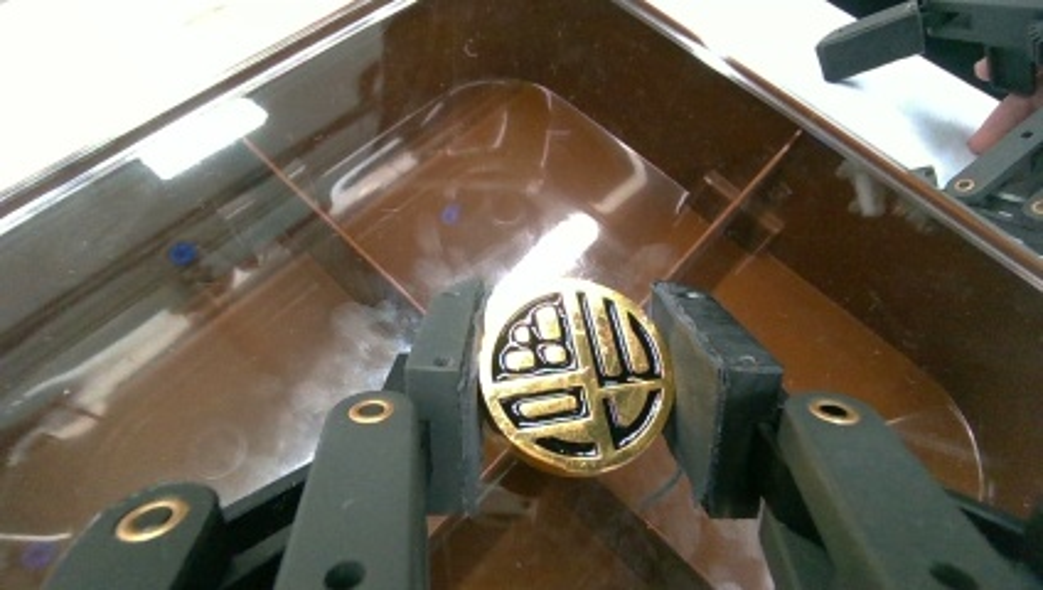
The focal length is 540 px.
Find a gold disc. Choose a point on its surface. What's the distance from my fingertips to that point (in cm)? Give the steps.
Where the fingertips would meet: pixel (567, 330), depth ≈ 11.4 cm
Gold disc: pixel (574, 372), depth ≈ 7.9 cm
Forward = object depth - fingertip depth = 7.9 - 11.4 = -3.5 cm
Right of the fingertips ≈ -0.2 cm
Down from the fingertips ≈ 0.4 cm
Distance = √(forward² + right² + down²) = √((-3.5)² + (-0.2)² + 0.4²) = 3.5 cm
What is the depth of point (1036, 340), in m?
0.154
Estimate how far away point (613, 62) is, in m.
0.202
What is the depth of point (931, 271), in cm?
16.6
